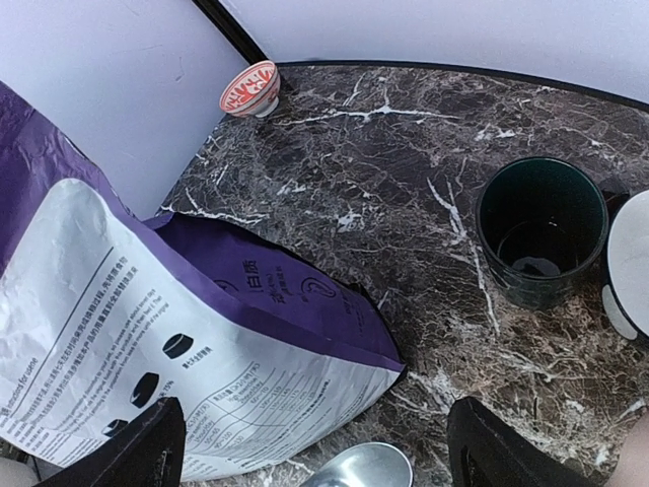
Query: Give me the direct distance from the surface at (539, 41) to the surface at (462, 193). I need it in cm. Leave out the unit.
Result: 21.1
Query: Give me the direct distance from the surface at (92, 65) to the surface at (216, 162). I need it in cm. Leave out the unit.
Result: 29.9
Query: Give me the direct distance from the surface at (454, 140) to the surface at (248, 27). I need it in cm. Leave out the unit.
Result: 50.0
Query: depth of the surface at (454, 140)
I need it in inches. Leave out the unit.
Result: 13.4
